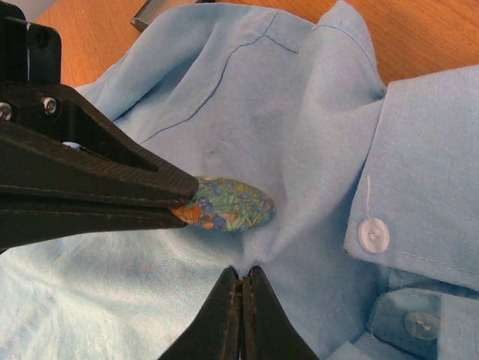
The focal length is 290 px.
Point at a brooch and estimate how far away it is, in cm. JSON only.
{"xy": [232, 204], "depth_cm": 9.7}
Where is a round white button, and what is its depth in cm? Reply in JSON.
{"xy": [373, 235], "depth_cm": 9.7}
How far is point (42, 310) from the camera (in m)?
0.206
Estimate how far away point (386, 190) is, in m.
0.102
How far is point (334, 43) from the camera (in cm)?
13.1
